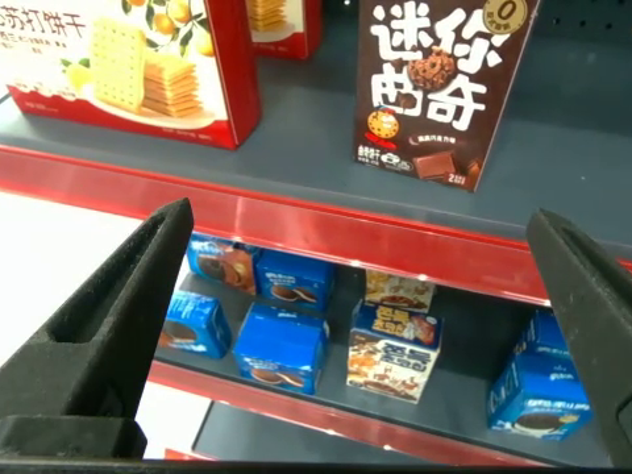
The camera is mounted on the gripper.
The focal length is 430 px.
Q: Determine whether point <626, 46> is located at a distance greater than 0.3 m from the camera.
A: Yes
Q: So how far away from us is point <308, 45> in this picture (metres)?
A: 0.39 m
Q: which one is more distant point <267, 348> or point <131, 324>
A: Point <267, 348>
